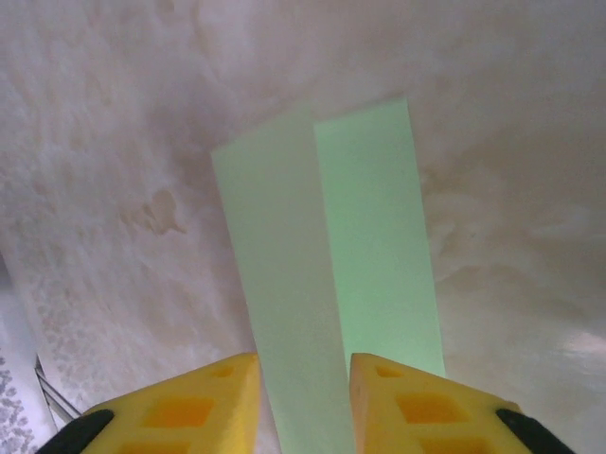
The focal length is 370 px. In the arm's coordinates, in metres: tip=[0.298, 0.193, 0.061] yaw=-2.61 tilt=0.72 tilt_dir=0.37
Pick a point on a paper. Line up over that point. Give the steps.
Paper: at (380, 246)
Going straight down, the gripper lands at: (397, 296)
Gap right in the picture ≈ -0.007 m
Gap up in the picture ≈ 0.017 m
Picture right, in the arm's axes = (cos(yaw), sin(yaw)) = (cos(-2.61), sin(-2.61)) = (-0.862, -0.507)
Picture up, in the arm's axes = (-sin(yaw), cos(yaw)) = (0.507, -0.862)
Move = gap right × picture right + gap up × picture up = -0.007 × (-0.862, -0.507) + 0.017 × (0.507, -0.862) = (0.015, -0.011) m
Target = tip + move = (0.298, 0.193) + (0.015, -0.011) = (0.313, 0.182) m
Distance to move = √(0.015² + (-0.011)²) = 0.019 m
Already lined up (within 0.02 m)? 0.019 < 0.02, so yes
